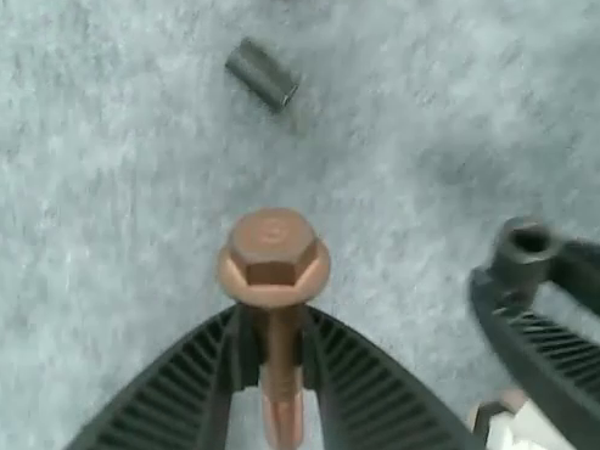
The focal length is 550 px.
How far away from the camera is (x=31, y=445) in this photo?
0.235 metres

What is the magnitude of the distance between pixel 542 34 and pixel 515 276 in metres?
0.173

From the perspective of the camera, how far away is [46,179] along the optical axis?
22.9cm

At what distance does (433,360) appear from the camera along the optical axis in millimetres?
287

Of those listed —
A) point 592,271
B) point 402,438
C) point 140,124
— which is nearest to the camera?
point 402,438

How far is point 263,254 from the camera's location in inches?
3.89

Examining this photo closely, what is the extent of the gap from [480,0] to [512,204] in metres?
0.105

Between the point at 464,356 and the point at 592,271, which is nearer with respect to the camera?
the point at 592,271

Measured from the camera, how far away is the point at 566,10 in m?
0.288

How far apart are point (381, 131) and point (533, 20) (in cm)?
10.1

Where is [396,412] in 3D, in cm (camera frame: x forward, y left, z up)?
(8.7, -1.5, -3.0)

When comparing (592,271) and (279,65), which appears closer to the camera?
(592,271)

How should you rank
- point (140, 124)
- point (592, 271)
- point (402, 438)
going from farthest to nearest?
point (140, 124)
point (592, 271)
point (402, 438)

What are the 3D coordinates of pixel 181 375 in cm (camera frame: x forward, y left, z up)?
(10.1, 2.2, -2.7)

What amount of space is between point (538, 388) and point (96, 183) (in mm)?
183

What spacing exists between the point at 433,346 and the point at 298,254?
0.208m

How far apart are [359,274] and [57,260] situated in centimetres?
13.8

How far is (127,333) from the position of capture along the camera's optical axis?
243mm

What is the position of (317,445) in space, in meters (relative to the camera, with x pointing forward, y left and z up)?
(0.260, -0.008, -0.103)

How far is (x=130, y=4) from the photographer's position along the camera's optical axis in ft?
0.756

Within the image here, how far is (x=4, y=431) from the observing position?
23.1cm

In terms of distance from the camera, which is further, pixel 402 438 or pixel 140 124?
pixel 140 124

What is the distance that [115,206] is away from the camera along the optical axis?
0.778ft
